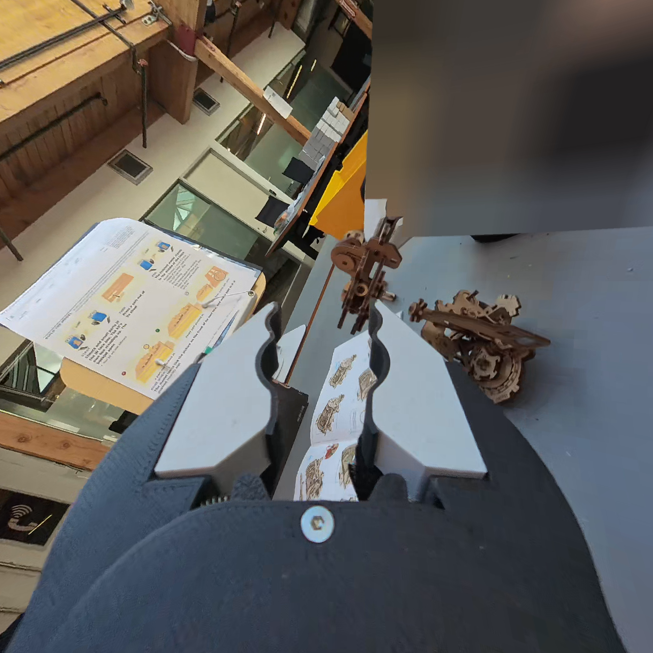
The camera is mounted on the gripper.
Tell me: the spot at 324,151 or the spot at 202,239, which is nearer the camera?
spot at 324,151

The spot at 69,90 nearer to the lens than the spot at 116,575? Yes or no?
No.

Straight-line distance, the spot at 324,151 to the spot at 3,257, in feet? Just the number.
12.5

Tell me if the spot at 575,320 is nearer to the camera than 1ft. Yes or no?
Yes.

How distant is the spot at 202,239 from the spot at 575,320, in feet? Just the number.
16.8

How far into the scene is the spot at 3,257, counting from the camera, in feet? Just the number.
10.5

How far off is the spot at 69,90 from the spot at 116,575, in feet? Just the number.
14.8

